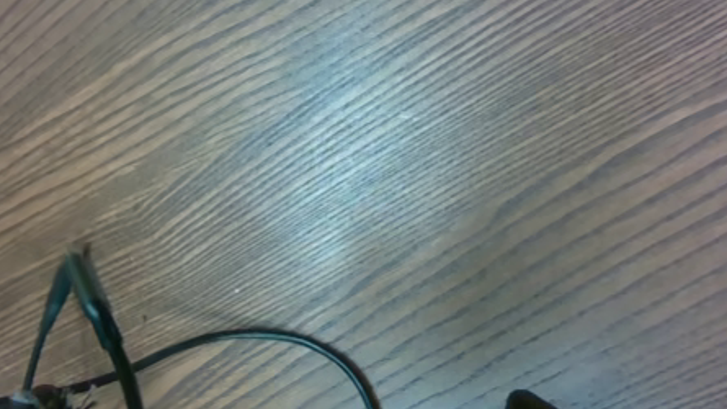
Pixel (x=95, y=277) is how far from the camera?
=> 28.6 cm.
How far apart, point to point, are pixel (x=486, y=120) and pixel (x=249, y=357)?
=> 17.2 cm.
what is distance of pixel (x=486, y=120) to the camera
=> 26.5 cm.
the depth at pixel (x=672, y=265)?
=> 26.1 cm.
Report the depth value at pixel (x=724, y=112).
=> 25.7 cm.
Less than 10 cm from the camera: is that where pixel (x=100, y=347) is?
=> No.
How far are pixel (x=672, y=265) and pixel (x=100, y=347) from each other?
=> 29.8 cm.
